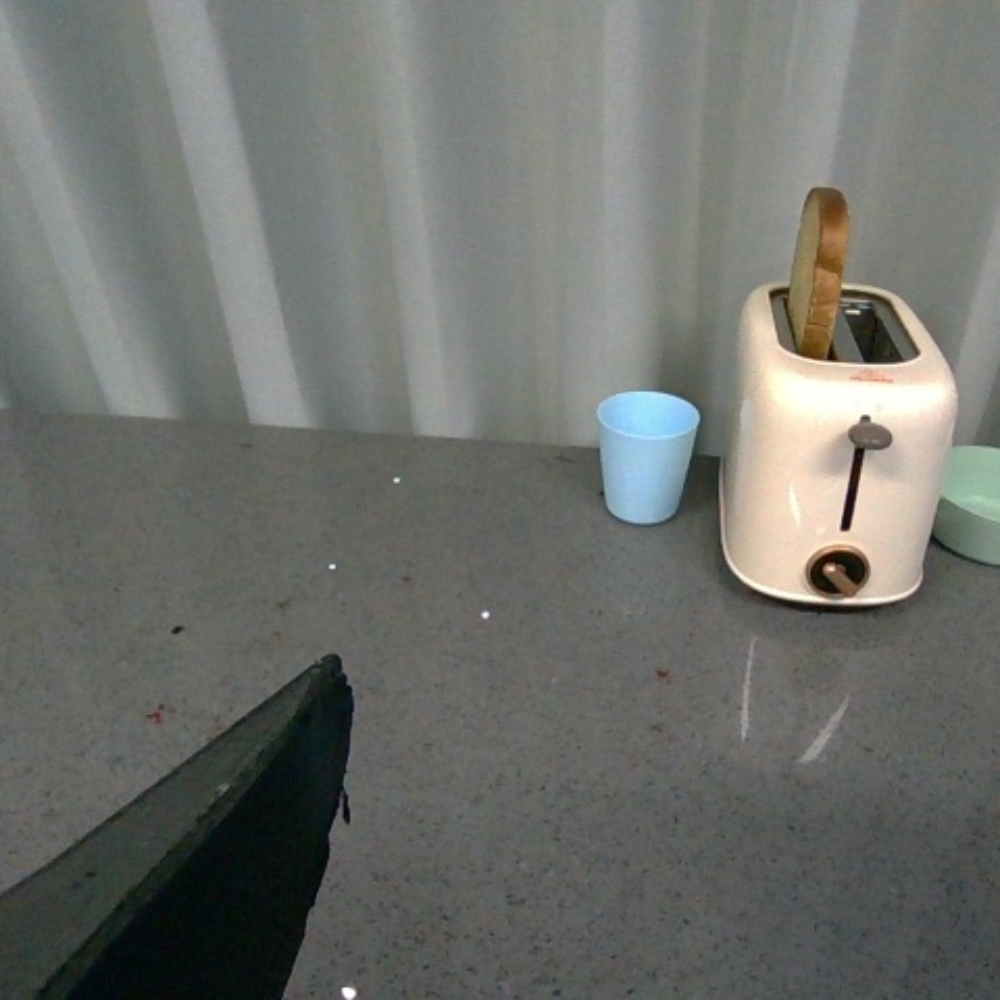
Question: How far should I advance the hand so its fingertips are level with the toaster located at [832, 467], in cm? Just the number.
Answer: 36.8

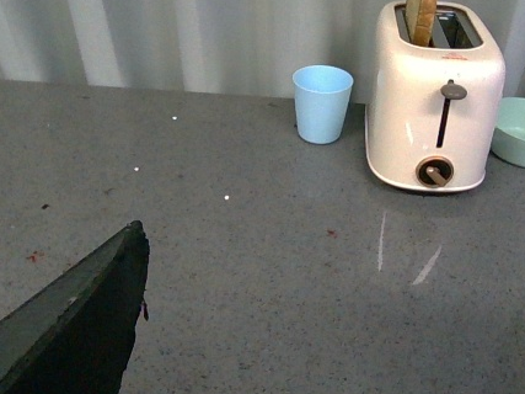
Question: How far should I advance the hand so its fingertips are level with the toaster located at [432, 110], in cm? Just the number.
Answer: 36.8

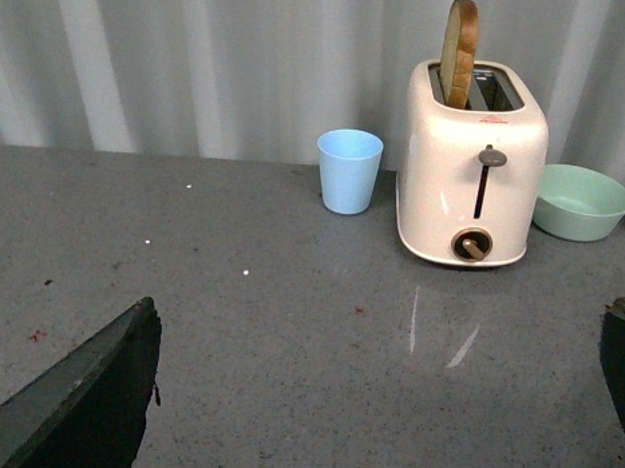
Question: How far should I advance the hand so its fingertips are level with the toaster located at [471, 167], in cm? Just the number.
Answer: 36.8

